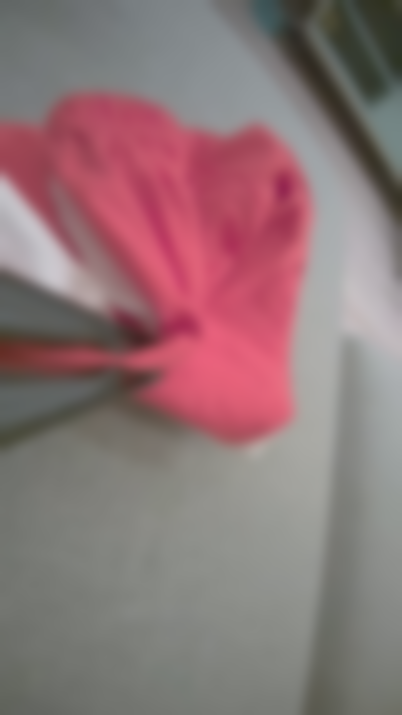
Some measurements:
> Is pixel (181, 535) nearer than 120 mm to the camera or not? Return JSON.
{"answer": false}
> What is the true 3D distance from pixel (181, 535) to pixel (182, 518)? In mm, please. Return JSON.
{"answer_mm": 9}
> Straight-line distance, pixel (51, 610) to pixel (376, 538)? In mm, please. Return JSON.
{"answer_mm": 425}
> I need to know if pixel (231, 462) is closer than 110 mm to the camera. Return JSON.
{"answer": false}
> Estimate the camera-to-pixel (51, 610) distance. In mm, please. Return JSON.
{"answer_mm": 116}
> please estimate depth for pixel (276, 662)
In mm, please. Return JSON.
{"answer_mm": 191}
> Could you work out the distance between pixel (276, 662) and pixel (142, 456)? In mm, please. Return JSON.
{"answer_mm": 198}
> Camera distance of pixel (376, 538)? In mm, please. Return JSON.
{"answer_mm": 358}
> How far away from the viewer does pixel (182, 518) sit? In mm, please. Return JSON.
{"answer_mm": 157}
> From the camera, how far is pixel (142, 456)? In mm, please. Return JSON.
{"answer_mm": 148}
